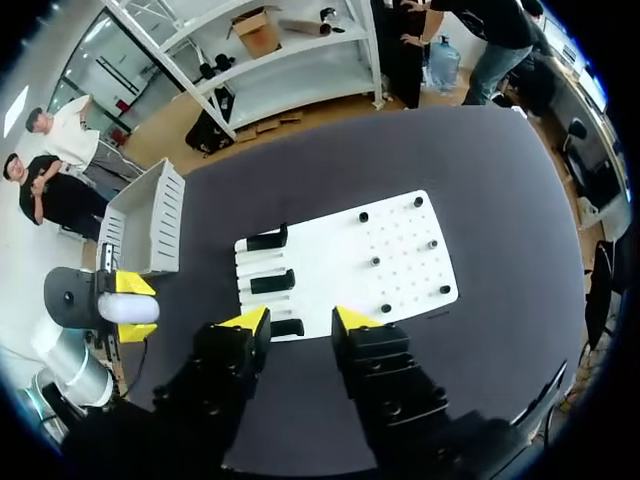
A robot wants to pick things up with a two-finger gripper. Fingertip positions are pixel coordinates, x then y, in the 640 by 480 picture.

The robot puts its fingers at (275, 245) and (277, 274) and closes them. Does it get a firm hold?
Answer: No

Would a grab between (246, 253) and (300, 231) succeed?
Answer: Yes

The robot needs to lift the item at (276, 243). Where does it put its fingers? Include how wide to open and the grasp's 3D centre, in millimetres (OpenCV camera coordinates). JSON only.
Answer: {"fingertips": [[270, 229], [274, 256]], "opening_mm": 41, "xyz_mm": [-50, 13, 297]}

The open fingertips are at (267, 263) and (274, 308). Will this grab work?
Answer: Yes

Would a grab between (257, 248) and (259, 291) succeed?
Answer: No

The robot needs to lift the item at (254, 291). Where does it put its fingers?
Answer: [[276, 269], [281, 299]]

